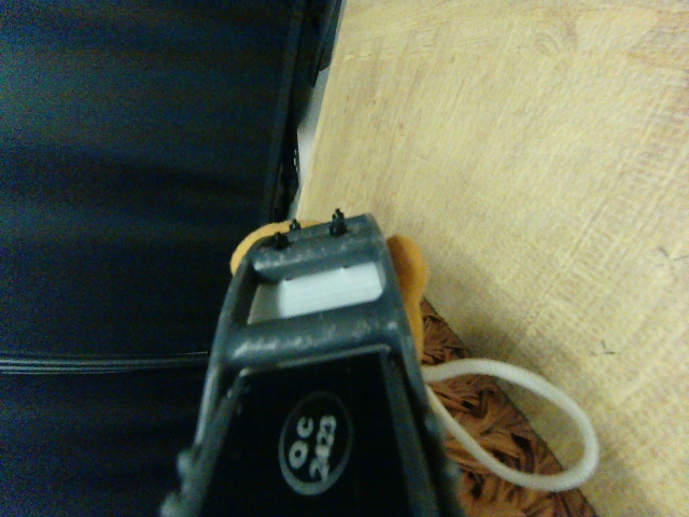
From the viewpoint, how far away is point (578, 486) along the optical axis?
0.133 metres

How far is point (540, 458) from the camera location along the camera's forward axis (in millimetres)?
142

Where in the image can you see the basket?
(483, 424)

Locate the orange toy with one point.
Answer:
[406,270]
